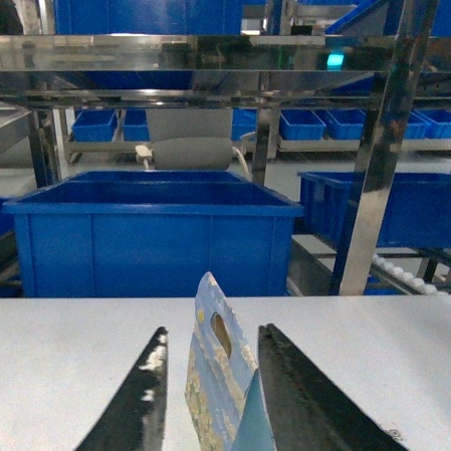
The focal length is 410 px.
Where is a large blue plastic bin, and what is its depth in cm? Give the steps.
Position in the image: (104, 240)
Opposite edges: (17, 239), (290, 239)
Size in pixels = 290 − 17 = 273 px
True size ≈ 43.9 cm
Depth = focal length × true size / size in pixels = 410 × 43.9 / 273 = 65.9 cm
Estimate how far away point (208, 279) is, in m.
0.348
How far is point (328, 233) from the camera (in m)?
1.075
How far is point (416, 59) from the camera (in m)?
0.460
